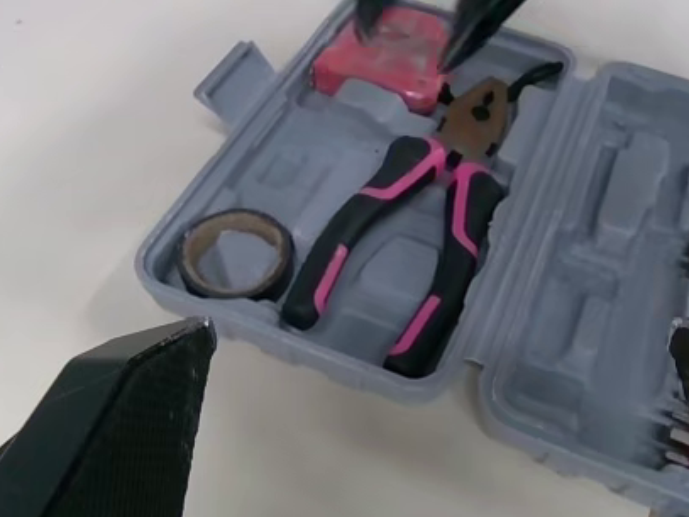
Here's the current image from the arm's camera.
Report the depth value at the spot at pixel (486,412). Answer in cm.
20.5 cm
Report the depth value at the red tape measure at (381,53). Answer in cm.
30.9 cm
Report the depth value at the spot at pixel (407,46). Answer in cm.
31.1 cm
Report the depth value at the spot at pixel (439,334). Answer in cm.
22.8 cm
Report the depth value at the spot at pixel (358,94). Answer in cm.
30.2 cm
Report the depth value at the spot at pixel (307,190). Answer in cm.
27.6 cm
